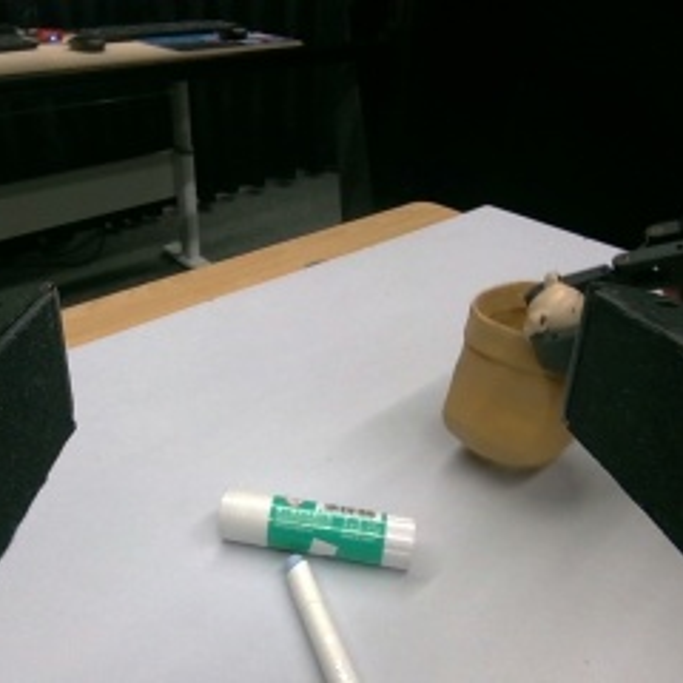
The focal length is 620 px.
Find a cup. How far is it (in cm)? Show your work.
Location: (505, 405)
Edges: (490, 288), (512, 466)
Span in pixels = √((512 − 490)² + (466 − 288)²) = 179 px
Real span ≈ 9.9 cm
Distance = focal length × real span / span in pixels = 620 × 9.9 / 179 = 34.3 cm
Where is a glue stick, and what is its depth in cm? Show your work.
Location: (357, 533)
Edges: (219, 511), (410, 543)
Span in pixels = √((410 − 219)² + (543 − 511)²) = 194 px
Real span ≈ 9.4 cm
Distance = focal length × real span / span in pixels = 620 × 9.4 / 194 = 30.0 cm
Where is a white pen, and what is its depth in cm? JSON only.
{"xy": [303, 587], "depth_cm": 28.7}
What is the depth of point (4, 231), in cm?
171.4
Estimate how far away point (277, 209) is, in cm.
251.8
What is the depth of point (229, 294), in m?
0.549
